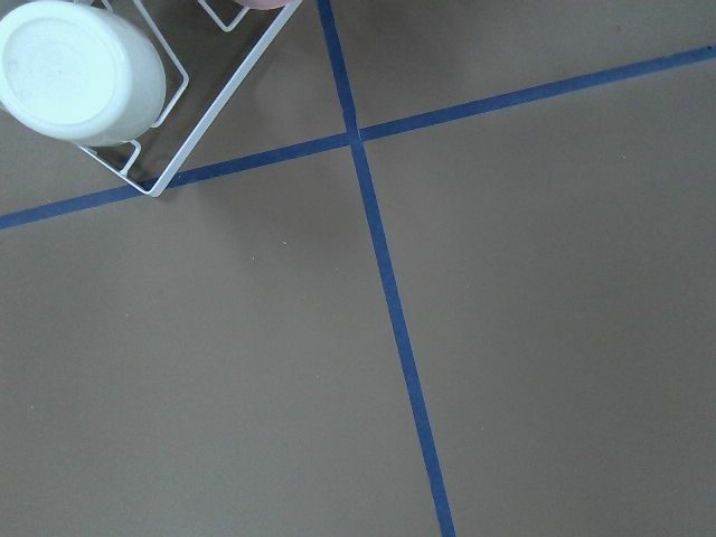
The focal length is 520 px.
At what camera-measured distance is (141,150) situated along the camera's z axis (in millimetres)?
380

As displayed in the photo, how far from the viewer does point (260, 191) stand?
0.38m

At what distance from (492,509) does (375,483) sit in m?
0.09

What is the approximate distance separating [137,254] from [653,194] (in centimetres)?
37.8

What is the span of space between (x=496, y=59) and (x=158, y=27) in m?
0.25

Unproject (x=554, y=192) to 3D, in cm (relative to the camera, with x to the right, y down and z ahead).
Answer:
(14.2, -5.7, 37.7)

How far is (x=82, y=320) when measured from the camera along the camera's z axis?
1.251 ft

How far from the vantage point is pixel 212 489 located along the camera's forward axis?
1.243ft

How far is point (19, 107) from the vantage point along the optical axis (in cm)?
22.3

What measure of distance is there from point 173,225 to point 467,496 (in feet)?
0.95

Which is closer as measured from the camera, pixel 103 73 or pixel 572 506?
pixel 103 73

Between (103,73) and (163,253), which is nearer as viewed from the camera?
(103,73)

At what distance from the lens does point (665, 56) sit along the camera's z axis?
0.38 metres

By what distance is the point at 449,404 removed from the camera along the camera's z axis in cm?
37.7

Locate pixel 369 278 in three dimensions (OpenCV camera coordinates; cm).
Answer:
(0.8, 0.5, 37.9)

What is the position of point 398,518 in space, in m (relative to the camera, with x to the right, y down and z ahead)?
(0.029, 0.179, 0.376)

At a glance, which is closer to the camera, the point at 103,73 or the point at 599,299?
the point at 103,73

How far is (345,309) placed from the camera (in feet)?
1.24

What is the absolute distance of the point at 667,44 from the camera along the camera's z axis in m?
0.38

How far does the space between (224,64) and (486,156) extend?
0.20 m

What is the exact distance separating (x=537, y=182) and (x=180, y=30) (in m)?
0.28
